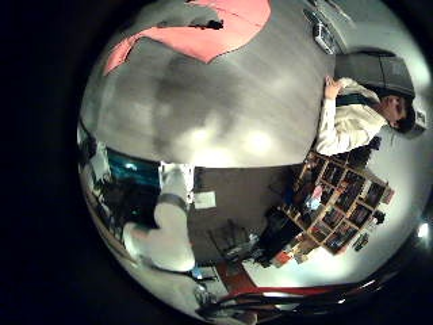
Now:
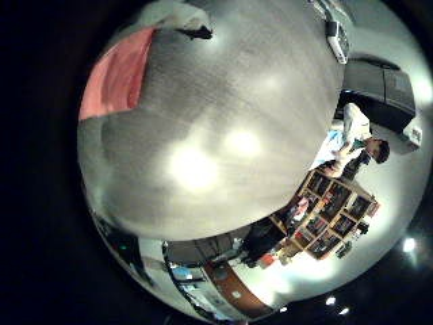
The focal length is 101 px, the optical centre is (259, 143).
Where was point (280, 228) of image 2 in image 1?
[296, 222]
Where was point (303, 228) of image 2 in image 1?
[320, 221]
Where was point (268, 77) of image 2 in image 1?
[279, 61]
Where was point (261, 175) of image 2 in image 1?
[281, 114]
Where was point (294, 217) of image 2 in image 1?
[310, 204]
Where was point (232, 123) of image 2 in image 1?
[265, 78]
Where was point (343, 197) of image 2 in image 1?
[357, 186]
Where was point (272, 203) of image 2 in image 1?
[290, 150]
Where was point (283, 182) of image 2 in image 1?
[296, 130]
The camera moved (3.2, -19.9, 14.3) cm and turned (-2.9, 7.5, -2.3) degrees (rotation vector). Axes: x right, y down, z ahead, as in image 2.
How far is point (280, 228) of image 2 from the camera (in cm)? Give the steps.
Match in image 1: (296, 222)
Lens distortion: too large to triangulate
Depth: about 169.5 cm
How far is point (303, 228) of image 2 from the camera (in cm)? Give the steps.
Match in image 1: (320, 221)
Lens distortion: too large to triangulate
Depth: about 142.0 cm
